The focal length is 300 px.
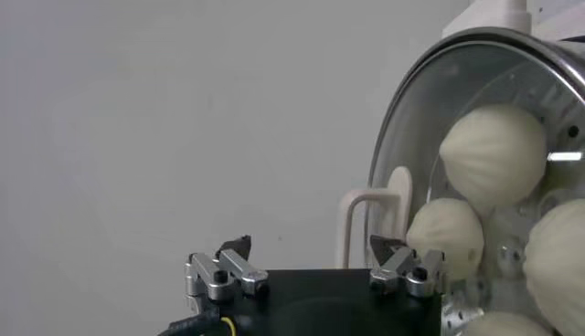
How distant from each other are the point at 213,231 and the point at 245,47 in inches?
12.77

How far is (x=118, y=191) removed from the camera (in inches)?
20.44

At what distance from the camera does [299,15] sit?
0.518m

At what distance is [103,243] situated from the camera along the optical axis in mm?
520

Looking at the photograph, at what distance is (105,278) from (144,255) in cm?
8.0

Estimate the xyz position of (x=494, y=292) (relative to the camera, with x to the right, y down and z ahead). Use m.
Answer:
(0.165, 0.101, 0.246)

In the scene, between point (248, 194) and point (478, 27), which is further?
point (248, 194)

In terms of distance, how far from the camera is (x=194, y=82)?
51.6 cm

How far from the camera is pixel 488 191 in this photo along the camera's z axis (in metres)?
0.216

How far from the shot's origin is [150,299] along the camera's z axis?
0.523 meters

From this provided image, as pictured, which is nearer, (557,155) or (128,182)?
(557,155)

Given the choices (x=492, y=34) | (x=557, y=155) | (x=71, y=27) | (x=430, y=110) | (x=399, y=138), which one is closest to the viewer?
(x=492, y=34)

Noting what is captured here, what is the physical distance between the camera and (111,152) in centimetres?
51.8

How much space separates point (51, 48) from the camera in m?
0.511

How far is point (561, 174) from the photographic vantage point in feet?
0.647

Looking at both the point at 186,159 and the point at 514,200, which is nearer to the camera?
the point at 514,200

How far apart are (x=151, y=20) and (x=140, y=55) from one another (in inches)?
2.46

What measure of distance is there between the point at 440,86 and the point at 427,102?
2.2 cm

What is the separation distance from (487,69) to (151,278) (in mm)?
563

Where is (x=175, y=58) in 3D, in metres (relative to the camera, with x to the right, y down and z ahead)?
(-0.206, -0.193, 0.515)

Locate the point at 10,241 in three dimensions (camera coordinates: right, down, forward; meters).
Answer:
(-0.495, 0.123, 0.517)

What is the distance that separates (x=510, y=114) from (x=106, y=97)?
22.61 inches

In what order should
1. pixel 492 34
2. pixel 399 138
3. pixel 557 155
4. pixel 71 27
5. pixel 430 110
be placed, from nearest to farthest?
1. pixel 492 34
2. pixel 557 155
3. pixel 430 110
4. pixel 399 138
5. pixel 71 27
